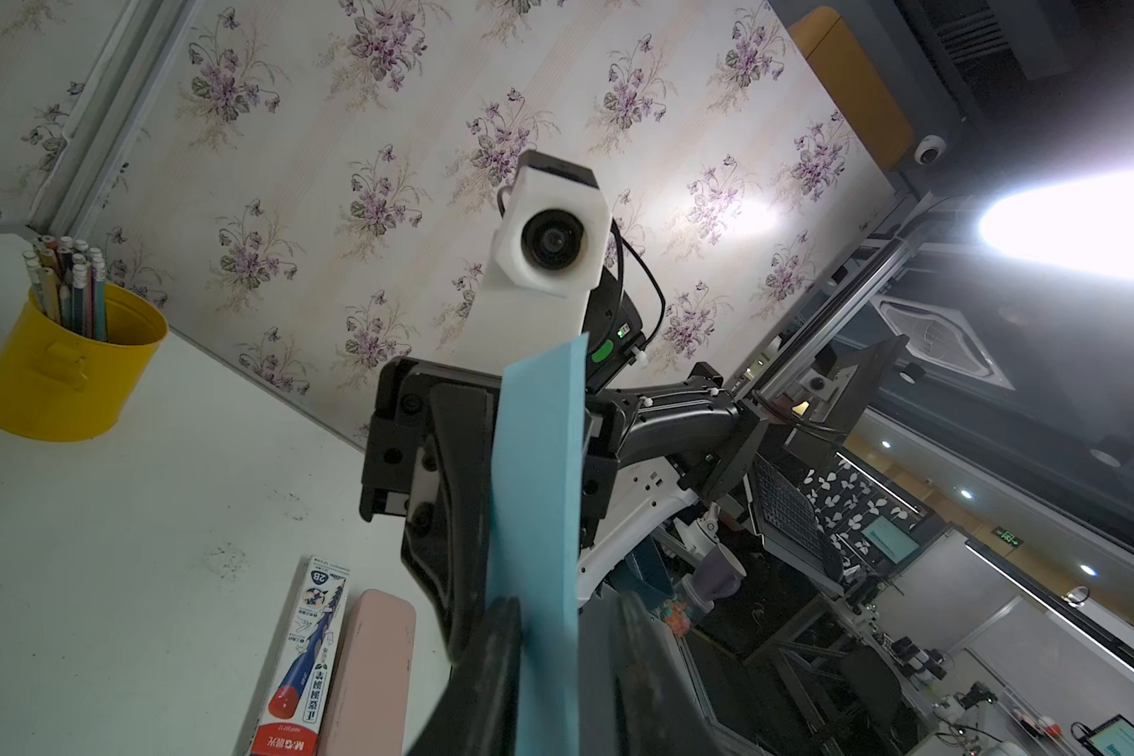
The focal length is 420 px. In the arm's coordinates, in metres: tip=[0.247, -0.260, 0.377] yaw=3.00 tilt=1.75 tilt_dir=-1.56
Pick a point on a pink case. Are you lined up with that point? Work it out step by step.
Pink case: at (368, 699)
Going straight down, the gripper lands: below the picture
Gap right in the picture ≈ 0.043 m
Gap up in the picture ≈ 0.239 m
Picture right, in the arm's axes = (cos(yaw), sin(yaw)) = (cos(3.00), sin(3.00)) = (-0.990, 0.141)
Picture up, in the arm's axes = (-sin(yaw), cos(yaw)) = (-0.141, -0.990)
Move = gap right · picture right + gap up · picture up = 0.043 · (-0.990, 0.141) + 0.239 · (-0.141, -0.990) = (-0.076, -0.231) m
Goal = tip + move = (0.247, -0.260) + (-0.076, -0.231) = (0.171, -0.491) m
Length of the move = √((-0.076)² + (-0.231)²) = 0.243 m
Lined up (within 0.02 m)? 0.243 ≥ 0.02, so no
